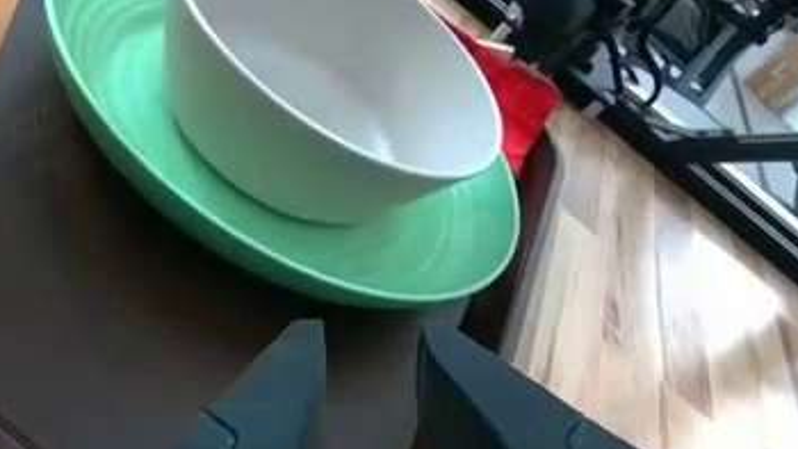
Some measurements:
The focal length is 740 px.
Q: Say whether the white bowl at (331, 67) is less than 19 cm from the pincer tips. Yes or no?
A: No.
